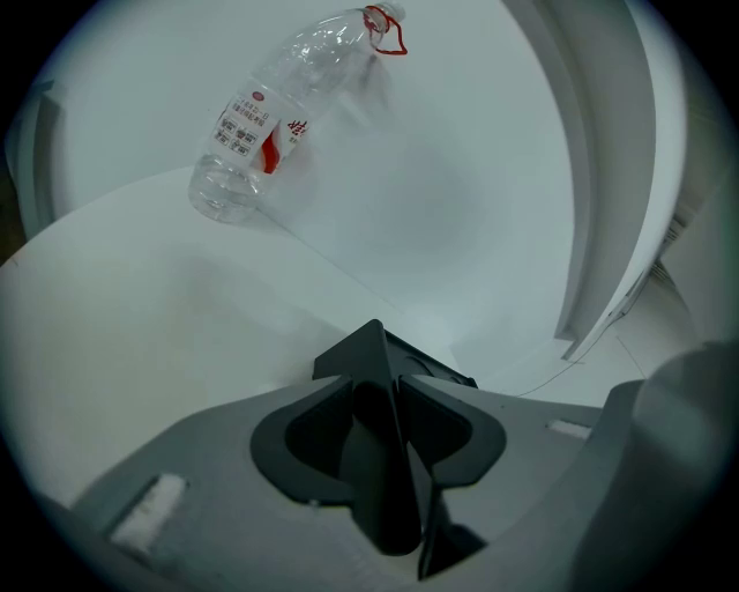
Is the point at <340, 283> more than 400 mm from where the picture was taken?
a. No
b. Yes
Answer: a. No
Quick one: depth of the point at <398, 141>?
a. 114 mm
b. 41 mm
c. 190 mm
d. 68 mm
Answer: c. 190 mm
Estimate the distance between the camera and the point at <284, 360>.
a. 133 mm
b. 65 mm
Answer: a. 133 mm
